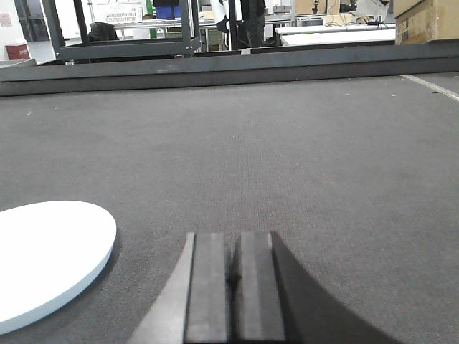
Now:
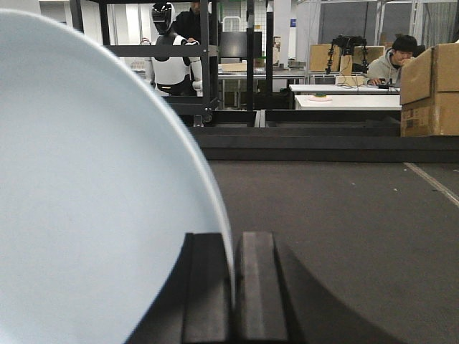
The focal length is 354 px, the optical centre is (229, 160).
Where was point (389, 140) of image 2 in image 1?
[384, 51]
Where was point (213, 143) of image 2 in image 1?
[194, 68]
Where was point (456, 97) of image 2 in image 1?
out of view
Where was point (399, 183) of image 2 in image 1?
[396, 89]
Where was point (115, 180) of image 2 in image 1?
out of view
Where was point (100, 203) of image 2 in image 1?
out of view
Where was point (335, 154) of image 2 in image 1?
[327, 71]
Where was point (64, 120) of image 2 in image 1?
out of view
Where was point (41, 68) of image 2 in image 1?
out of view
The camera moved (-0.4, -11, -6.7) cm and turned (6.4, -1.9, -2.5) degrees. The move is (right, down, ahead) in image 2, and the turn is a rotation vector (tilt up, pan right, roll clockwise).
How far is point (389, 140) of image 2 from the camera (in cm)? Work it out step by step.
Same point in image 1: (384, 51)
Lens distortion: small
With the camera's turn undone = (384, 51) rotated by (-6.4, 1.9, 2.5) degrees = (398, 99)
Disparity in y = 99 − 140 = -41 px
Pixels from centre = 99 − 160 = -61 px
Depth = (focal length × move down − pixels from centre × move ahead) / disparity = (354 × (-11) − (-61) × (-6.7)) / (-41) = (-3894 − 408.7) / (-41) = -4302.7 / (-41) = 104.9 cm
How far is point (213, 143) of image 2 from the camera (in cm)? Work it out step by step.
Same point in image 1: (194, 68)
Lens distortion: small
With the camera's turn undone = (194, 68) rotated by (-6.4, 1.9, 2.5) degrees = (210, 108)
Disparity in y = 108 − 143 = -35 px
Pixels from centre = 108 − 160 = -52 px
Depth = (focal length × move down − pixels from centre × move ahead) / disparity = (354 × (-11) − (-52) × (-6.7)) / (-35) = (-3894 − 348.4) / (-35) = -4242.4 / (-35) = 121.2 cm
